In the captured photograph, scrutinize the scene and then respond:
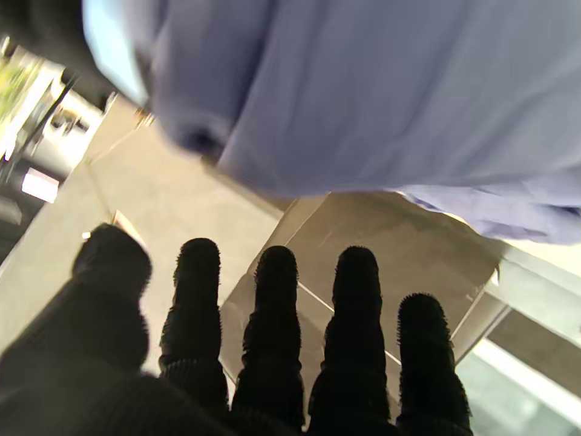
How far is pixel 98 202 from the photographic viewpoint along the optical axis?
1.053 m

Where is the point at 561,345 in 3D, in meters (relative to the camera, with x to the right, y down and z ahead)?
(0.341, 0.160, 0.415)

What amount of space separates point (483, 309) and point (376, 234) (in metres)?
0.193

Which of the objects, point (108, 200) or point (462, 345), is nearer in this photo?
point (462, 345)

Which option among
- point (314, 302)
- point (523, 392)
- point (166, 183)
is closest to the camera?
point (523, 392)

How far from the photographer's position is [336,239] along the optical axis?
0.618m

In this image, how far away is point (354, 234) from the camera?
60.5 centimetres

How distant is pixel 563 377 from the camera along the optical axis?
1.320 feet

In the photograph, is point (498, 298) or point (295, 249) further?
point (295, 249)

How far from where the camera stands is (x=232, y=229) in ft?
2.565

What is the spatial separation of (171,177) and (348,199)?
1.787 ft

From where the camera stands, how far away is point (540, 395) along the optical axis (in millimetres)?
403

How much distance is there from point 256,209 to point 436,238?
1.322ft

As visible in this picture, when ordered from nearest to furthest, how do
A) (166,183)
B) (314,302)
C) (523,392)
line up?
(523,392), (314,302), (166,183)

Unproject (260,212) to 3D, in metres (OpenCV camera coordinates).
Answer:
(-0.070, -0.013, 0.766)

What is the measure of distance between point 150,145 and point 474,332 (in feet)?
3.150

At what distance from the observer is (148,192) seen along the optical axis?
3.140 feet

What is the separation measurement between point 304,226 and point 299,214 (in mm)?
33

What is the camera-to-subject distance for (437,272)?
501mm

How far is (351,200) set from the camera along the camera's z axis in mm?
640

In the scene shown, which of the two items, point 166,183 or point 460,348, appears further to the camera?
point 166,183

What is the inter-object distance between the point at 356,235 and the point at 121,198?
75.7cm

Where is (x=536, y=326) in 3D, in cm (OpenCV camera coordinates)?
(32.1, 14.1, 43.2)
